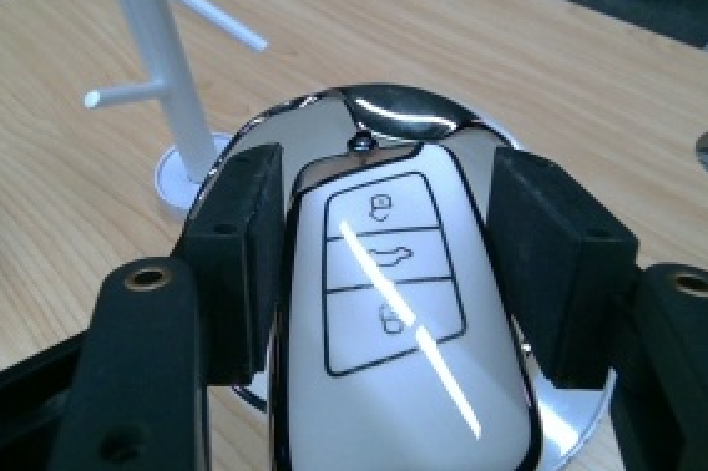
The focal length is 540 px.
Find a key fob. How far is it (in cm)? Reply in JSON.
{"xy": [400, 387], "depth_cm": 8.3}
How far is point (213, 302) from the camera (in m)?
0.075
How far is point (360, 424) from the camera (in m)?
0.080
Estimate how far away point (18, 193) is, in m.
0.326
